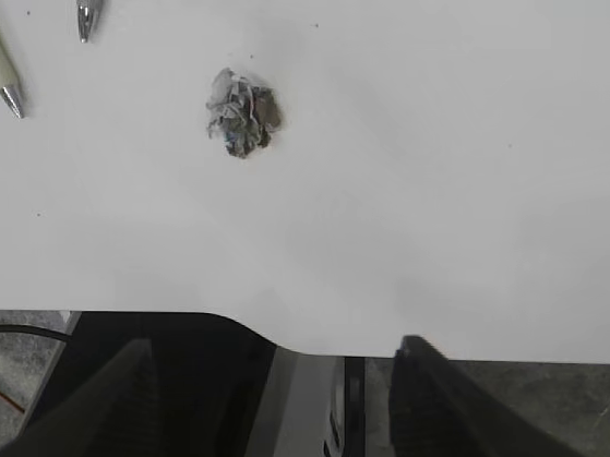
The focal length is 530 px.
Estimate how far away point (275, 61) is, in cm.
25.9
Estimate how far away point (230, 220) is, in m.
0.286
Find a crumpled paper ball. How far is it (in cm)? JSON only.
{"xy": [242, 115], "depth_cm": 24.6}
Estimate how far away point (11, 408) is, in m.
1.200
